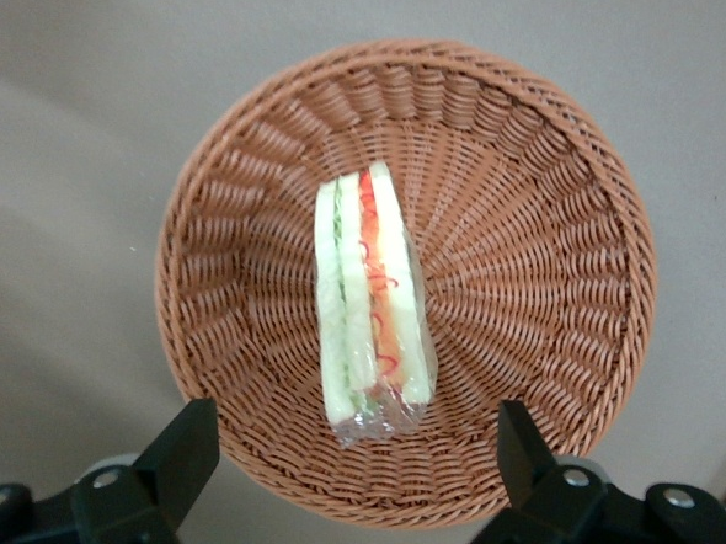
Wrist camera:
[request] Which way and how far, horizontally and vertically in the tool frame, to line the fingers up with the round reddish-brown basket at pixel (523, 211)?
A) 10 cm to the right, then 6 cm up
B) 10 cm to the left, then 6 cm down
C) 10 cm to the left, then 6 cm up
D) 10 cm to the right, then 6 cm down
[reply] A
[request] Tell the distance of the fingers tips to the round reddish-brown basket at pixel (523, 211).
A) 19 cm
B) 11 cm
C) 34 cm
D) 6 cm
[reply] A
